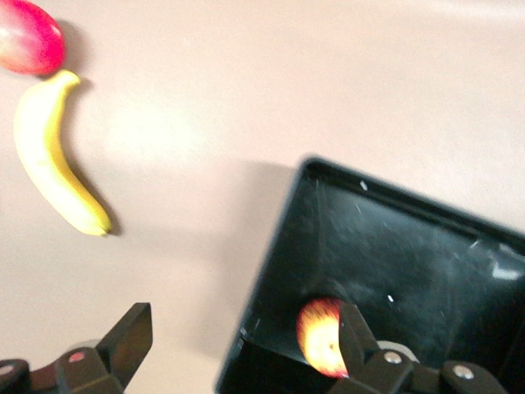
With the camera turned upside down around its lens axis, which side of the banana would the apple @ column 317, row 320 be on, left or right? Left
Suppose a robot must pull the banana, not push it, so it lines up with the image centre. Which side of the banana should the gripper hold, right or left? Right
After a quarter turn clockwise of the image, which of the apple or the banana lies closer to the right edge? The banana
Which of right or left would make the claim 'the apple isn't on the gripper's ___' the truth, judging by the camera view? Left
